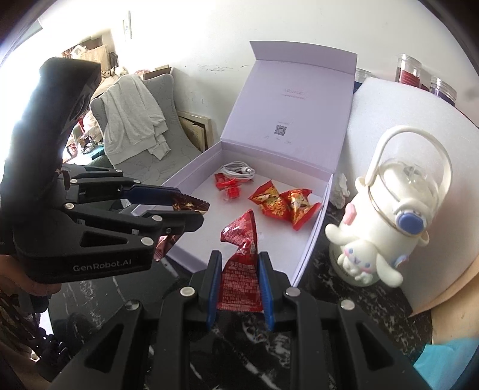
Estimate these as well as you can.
Q1. Which way should the gripper drift, left or right, to bump into the white cartoon-dog kettle?
A1. right

Q2. In the camera's view, should the gripper head right or left to get from the white cartoon-dog kettle to the red snack packet at (273, 206)?
A2. left

Q3. Advising a photographer using on-camera flash on two matching objects: which risks being overexposed, the white cartoon-dog kettle or the red snack packet at (273, 206)?
A3. the white cartoon-dog kettle

